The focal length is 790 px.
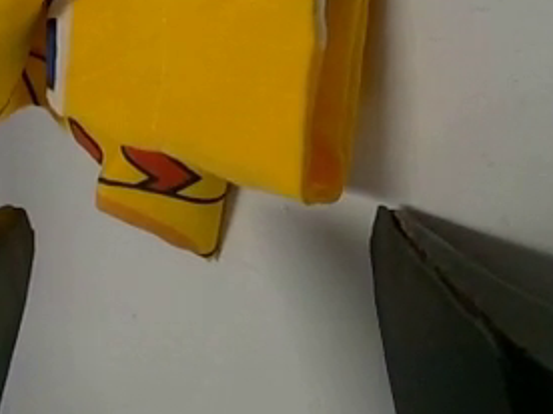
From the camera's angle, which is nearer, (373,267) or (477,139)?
(477,139)

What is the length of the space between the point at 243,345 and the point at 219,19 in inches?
3.77

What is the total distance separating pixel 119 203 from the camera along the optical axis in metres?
0.195

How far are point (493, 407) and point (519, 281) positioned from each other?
0.047 meters

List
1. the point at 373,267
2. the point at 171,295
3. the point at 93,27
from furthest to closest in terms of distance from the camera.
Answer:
1. the point at 171,295
2. the point at 93,27
3. the point at 373,267

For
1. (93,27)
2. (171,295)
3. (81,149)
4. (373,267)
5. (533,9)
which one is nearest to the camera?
(533,9)

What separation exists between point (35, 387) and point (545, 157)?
0.338m

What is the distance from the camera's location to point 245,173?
0.469 ft

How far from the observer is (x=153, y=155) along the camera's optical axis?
179 mm

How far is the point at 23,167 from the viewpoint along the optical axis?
32.1 centimetres

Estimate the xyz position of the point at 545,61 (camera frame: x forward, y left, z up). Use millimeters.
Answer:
(111, -38, 21)

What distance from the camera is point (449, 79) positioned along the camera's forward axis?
0.414 ft

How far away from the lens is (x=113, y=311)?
27.8 centimetres

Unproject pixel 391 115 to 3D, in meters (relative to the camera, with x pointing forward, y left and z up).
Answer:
(0.139, -0.020, 0.016)

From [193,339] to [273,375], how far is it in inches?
1.60

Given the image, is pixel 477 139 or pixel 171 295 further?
pixel 171 295

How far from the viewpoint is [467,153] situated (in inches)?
5.03

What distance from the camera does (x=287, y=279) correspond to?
18.1 centimetres

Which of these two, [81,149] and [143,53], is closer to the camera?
[143,53]

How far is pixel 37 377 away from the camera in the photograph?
0.387m

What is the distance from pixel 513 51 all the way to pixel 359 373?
0.265 feet

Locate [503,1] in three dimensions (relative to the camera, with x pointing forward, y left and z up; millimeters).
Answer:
(114, -33, 30)
